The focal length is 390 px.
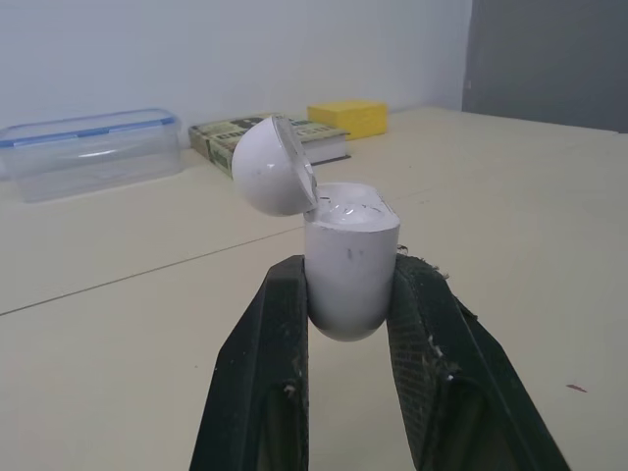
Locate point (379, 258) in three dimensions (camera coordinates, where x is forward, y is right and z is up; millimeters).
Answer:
(78, 13, -5)

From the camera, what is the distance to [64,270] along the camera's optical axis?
29.1 centimetres

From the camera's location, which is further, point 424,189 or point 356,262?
point 424,189

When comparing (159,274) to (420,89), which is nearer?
(159,274)

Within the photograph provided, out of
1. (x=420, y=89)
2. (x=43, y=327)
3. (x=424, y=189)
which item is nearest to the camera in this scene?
(x=43, y=327)

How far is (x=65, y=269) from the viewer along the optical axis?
0.958ft

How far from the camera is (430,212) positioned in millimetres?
345

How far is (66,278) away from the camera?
28.0 centimetres

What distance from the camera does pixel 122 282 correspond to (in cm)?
27.0

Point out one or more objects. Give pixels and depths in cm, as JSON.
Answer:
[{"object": "case", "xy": [348, 271], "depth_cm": 7.7}, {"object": "lid", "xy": [273, 167], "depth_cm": 7.4}]

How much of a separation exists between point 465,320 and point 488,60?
902 millimetres

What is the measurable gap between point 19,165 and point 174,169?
165 mm

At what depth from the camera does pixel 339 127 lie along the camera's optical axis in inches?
23.56

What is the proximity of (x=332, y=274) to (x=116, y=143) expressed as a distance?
46.3cm

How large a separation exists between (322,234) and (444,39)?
88.7cm

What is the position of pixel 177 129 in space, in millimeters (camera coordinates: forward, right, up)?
(493, -176, 136)

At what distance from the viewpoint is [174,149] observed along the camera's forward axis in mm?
498

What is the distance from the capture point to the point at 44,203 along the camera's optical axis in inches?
17.16
